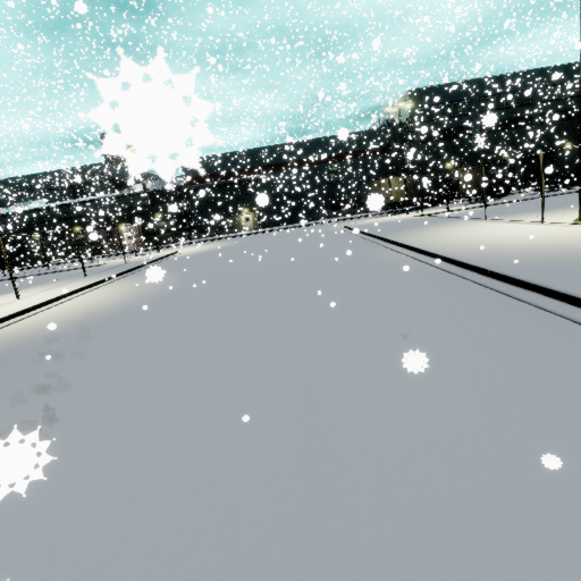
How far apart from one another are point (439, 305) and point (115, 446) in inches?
252

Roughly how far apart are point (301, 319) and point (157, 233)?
1887 inches

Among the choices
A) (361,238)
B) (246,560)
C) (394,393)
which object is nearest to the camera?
(246,560)

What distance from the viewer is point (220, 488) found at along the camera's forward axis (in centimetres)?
348

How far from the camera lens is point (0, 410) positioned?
592 centimetres

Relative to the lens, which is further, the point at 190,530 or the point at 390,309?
the point at 390,309

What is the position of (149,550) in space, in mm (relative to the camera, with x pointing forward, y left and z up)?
(2918, 1118, -2051)

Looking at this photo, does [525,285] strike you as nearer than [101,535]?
No

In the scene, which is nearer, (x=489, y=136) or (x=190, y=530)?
(x=190, y=530)

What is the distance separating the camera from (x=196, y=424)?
4.60 meters

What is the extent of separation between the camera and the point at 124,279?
20.4m

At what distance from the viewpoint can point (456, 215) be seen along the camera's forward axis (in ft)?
89.0

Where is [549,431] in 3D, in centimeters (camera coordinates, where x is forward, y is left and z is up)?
(355, -249, -135)

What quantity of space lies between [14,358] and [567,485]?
1055 cm

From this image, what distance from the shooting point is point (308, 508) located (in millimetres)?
3090

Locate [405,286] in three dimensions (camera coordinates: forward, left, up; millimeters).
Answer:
(9670, -3056, 129)

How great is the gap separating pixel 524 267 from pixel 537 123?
2079 inches

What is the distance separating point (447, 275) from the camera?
33.4ft

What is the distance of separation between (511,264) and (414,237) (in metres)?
8.11

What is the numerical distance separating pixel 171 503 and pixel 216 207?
165ft

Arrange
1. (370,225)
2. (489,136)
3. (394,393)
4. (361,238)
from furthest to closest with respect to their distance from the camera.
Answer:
(489,136), (370,225), (361,238), (394,393)

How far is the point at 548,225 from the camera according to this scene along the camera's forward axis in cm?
1568

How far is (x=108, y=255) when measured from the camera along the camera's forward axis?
150 feet
